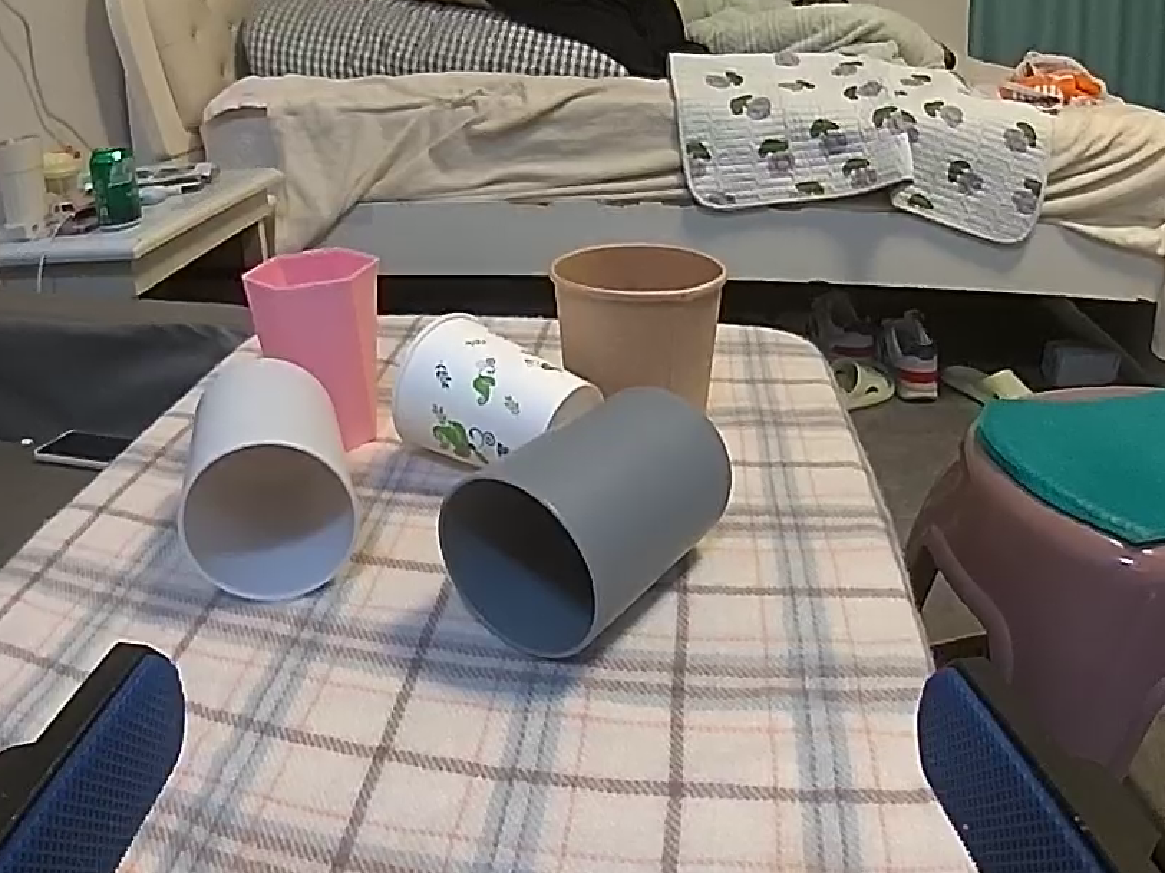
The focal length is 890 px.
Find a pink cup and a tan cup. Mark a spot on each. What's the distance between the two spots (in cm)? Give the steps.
Pink cup: pixel (312, 307), depth ≈ 41.4 cm
Tan cup: pixel (639, 313), depth ≈ 40.8 cm
Offset across the image ≈ 15.6 cm
Depth offset = 41.4 − 40.8 = 0.6 cm
Distance = √(offset across the image² + depth offset²) = √(15.6² + 0.6²) = 15.6 cm
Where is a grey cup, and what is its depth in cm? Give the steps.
Pixel: (646, 449)
Opposite edges: (475, 612), (691, 405)
Size in pixels = √((691 − 475)² + (612 − 405)²) = 299 px
Physical size ≈ 11.5 cm
Depth = focal length × physical size ÷ size in pixels = 890 × 11.5 ÷ 299 = 34.2 cm
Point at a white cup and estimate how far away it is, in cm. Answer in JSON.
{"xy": [264, 501], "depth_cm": 36.3}
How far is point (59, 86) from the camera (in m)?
1.33
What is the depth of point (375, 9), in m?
1.66
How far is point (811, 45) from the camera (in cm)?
169.6
